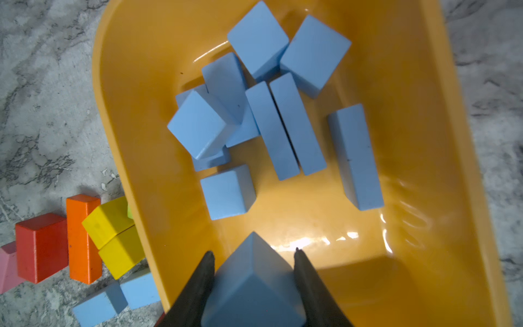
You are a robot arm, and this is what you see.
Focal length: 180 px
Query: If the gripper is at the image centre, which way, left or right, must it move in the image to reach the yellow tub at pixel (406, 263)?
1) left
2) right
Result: 2
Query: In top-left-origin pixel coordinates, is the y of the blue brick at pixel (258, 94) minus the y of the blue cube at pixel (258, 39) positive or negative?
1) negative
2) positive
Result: 2
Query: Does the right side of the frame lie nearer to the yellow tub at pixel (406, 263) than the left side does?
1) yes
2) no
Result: 1
